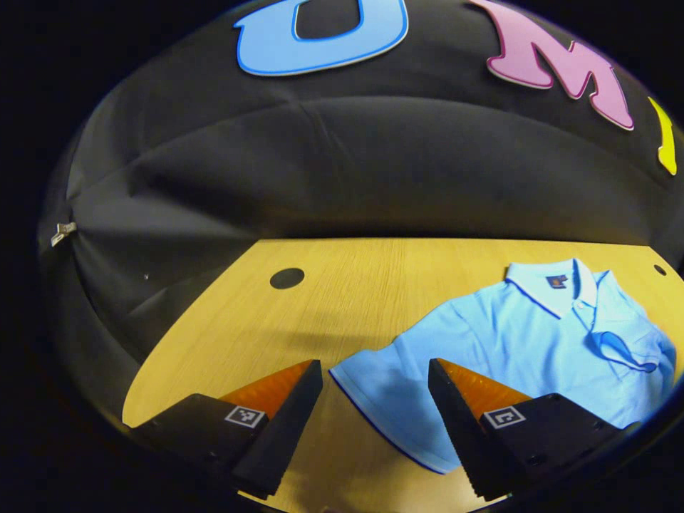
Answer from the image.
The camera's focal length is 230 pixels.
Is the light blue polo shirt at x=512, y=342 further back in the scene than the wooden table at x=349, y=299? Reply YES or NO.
NO.
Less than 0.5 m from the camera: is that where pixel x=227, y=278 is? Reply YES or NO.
YES.
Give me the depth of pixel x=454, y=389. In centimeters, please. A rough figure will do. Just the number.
9
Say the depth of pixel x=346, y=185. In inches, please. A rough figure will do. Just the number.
13
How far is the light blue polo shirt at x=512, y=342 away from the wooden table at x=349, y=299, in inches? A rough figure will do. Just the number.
7
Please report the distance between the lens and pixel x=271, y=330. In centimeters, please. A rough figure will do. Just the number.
23
